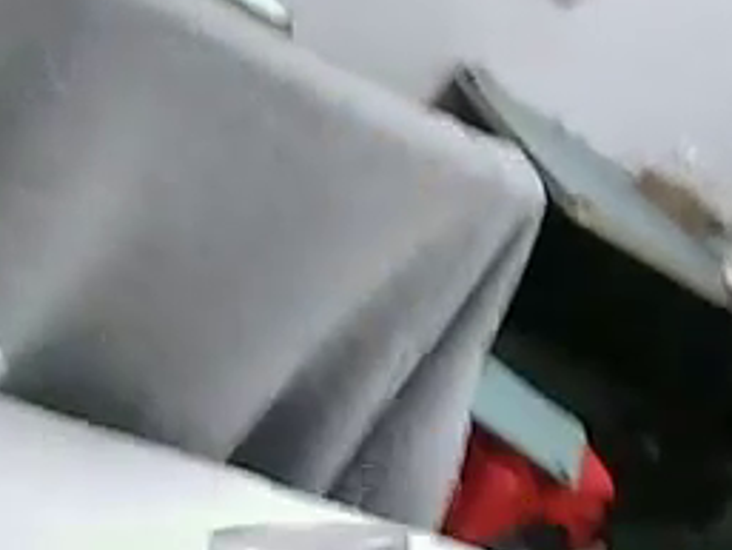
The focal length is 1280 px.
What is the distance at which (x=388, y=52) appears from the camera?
99.96 inches

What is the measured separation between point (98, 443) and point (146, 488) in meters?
0.035

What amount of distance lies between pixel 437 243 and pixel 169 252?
131 millimetres

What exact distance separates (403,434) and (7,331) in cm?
21.7

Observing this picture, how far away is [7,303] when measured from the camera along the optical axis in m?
0.515

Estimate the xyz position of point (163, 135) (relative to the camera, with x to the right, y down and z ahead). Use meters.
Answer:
(-0.079, -0.054, 0.505)

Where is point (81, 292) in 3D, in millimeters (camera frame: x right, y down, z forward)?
(-117, 7, 527)

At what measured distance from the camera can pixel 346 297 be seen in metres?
0.588

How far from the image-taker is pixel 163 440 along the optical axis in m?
0.591

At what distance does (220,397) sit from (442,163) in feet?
0.484

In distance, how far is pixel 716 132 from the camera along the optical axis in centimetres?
266.4

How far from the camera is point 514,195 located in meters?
0.605

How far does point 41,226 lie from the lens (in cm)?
50.2

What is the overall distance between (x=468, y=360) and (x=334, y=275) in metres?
0.103

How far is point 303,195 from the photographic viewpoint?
0.550 meters

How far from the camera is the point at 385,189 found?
573 millimetres

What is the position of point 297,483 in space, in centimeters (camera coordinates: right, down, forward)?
(-3.5, 10.5, 64.4)
